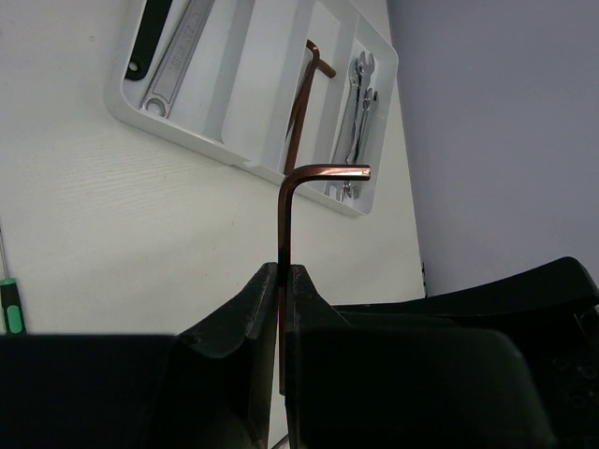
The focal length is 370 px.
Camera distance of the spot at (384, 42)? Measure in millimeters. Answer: 540 mm
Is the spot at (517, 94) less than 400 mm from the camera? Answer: No
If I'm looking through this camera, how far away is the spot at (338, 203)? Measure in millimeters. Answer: 487 mm
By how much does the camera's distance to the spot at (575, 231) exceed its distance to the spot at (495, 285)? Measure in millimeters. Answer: 397 mm
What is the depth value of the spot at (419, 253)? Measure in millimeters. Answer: 761 mm
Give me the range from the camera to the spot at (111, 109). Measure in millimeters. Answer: 307 mm
